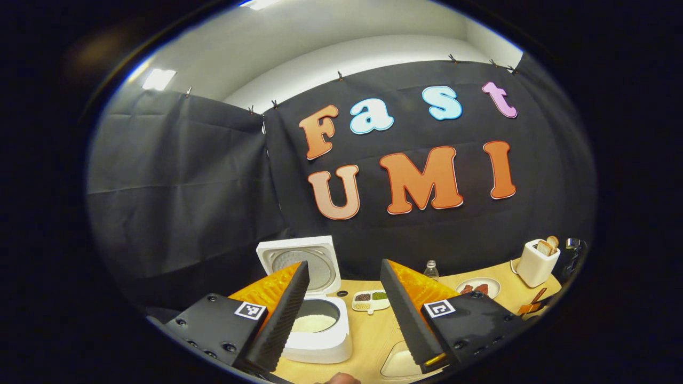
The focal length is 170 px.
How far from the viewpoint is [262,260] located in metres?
0.447

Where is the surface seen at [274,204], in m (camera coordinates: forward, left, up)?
(1.088, 0.454, -0.087)

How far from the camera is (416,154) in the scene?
27.69 inches

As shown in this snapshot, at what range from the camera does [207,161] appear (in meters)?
0.684

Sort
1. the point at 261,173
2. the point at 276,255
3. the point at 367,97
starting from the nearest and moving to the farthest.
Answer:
the point at 276,255 → the point at 367,97 → the point at 261,173

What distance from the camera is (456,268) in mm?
608

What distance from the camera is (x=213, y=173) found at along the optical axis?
2.312 feet

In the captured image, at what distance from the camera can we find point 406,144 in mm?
725

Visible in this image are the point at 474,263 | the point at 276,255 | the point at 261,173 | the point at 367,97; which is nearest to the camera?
the point at 276,255

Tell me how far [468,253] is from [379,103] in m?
0.963

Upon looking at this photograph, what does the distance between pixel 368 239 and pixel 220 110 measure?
4.220 feet

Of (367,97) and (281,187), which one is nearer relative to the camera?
(367,97)

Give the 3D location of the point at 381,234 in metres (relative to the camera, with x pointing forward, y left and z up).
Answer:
(0.810, -0.203, -0.237)

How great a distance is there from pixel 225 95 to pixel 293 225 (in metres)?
2.156

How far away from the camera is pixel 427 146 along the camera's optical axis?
26.74 inches

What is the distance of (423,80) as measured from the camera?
0.640 meters

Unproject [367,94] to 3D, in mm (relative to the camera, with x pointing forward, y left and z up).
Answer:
(799, -151, 628)

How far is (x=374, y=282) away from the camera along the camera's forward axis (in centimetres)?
75.3

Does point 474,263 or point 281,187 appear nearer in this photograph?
point 474,263

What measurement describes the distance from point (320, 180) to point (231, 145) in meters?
0.628

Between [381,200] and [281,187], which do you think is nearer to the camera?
[381,200]

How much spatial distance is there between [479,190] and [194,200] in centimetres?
127.8

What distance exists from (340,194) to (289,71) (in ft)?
4.491
